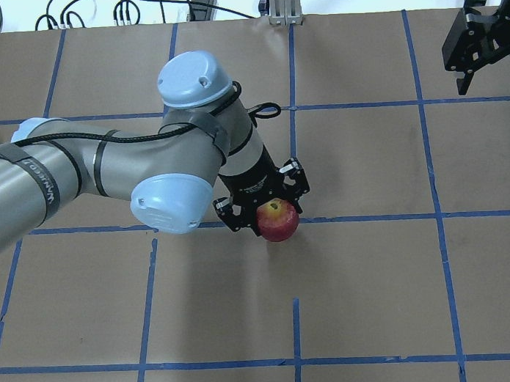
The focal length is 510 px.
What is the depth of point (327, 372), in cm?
77.5
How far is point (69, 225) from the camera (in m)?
0.904
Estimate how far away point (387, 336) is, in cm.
79.3
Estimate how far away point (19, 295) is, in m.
0.857
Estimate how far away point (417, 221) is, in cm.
87.0
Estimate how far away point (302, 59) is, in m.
1.032
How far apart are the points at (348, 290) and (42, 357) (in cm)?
49.6
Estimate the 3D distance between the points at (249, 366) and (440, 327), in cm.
30.3
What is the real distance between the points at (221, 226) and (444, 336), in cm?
40.1
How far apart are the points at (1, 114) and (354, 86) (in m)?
0.700
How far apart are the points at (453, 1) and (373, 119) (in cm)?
44.5
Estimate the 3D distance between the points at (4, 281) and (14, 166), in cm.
49.1
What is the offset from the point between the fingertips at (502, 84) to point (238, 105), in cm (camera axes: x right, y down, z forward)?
-29.4, 1.7, 2.2
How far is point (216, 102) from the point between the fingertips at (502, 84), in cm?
31.5
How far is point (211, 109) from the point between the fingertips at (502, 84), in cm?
32.1
